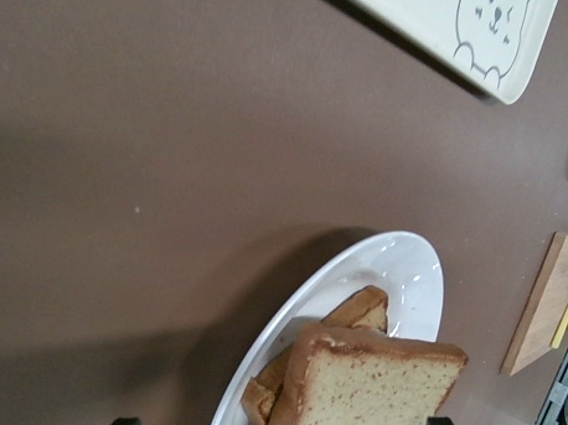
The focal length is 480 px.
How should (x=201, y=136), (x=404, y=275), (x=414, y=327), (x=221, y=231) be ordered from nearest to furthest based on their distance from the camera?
(x=201, y=136)
(x=221, y=231)
(x=404, y=275)
(x=414, y=327)

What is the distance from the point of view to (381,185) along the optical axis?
0.989ft

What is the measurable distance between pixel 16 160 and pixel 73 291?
0.169 feet

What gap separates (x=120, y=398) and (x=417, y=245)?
0.600 feet

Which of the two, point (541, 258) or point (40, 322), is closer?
point (40, 322)

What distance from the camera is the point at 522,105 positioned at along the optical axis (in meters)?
0.43

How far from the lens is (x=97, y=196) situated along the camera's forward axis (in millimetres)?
175

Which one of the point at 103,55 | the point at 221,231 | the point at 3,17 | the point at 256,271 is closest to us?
the point at 3,17

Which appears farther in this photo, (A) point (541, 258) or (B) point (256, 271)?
(A) point (541, 258)

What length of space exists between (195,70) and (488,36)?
0.777ft

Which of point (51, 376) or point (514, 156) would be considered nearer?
point (51, 376)

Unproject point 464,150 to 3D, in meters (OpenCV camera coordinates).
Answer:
(0.141, -0.048, 0.371)

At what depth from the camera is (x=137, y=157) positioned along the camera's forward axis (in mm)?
181

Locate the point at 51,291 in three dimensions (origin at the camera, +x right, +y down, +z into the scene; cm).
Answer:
(-8.2, 2.8, 17.2)

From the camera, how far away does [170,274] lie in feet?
0.68

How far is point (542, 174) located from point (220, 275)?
0.45 metres

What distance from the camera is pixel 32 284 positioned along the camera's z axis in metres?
0.17

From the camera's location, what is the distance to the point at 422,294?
0.33 metres

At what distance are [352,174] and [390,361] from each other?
0.349ft

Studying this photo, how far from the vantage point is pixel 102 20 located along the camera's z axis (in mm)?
159

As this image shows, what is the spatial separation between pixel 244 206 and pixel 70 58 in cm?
9.6

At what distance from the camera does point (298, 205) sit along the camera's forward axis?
0.25 metres

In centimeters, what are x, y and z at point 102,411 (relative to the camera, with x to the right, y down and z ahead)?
(-7.7, 8.4, 20.2)
